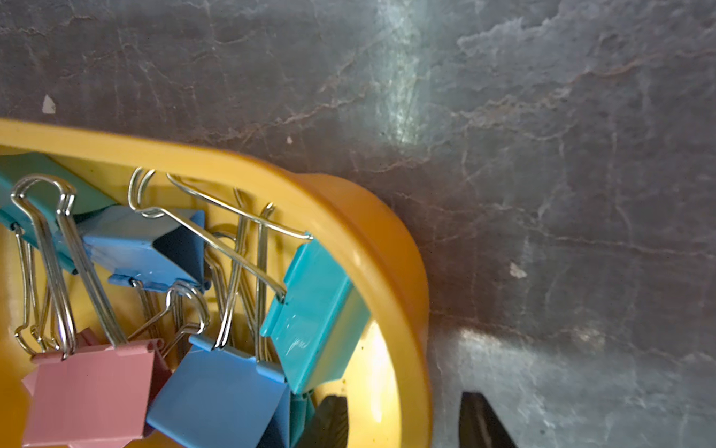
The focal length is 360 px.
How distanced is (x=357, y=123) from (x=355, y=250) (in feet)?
0.25

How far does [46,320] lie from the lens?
8.16 inches

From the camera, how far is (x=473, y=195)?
4.74 inches

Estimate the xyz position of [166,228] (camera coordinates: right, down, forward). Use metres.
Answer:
(-0.070, 0.001, 0.144)

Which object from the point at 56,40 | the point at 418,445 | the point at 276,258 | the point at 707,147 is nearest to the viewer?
the point at 418,445

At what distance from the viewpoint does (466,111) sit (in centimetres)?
11.6

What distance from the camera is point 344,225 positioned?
0.218 ft

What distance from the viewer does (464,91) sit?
0.12 m

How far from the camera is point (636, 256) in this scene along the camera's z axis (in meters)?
0.10

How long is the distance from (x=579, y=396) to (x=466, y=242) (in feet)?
0.21

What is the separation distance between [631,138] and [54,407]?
227mm

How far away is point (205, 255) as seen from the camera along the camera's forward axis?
157 millimetres

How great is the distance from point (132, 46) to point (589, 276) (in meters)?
0.20

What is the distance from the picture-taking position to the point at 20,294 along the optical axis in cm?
21.0

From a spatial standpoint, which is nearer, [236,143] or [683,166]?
[683,166]

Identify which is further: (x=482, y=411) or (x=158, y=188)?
(x=158, y=188)

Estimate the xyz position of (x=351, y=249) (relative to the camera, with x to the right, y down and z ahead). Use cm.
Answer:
(-0.1, 0.4, 6.6)

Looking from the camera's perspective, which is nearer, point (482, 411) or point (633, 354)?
point (482, 411)

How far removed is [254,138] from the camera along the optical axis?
0.15m

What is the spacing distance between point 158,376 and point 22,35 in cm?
16.1

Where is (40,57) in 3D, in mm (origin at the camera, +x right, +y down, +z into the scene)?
(-145, -72, 182)

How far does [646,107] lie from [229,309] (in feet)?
0.53

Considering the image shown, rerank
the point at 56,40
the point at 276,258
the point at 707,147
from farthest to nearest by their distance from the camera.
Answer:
the point at 56,40, the point at 276,258, the point at 707,147
